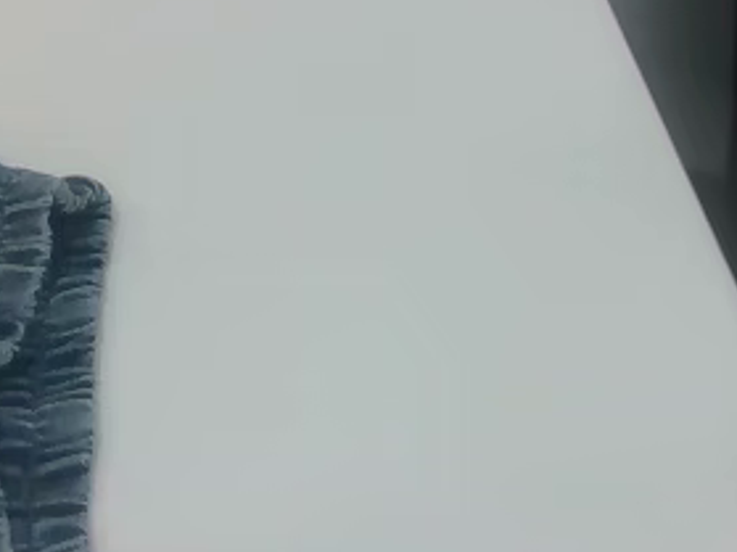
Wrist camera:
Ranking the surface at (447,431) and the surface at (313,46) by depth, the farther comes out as the surface at (313,46).
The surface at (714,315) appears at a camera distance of 489 millimeters.
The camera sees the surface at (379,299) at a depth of 503 millimeters.
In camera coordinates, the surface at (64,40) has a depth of 586 millimeters.
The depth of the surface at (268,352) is 493 millimeters.
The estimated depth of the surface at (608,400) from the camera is 473 millimeters.
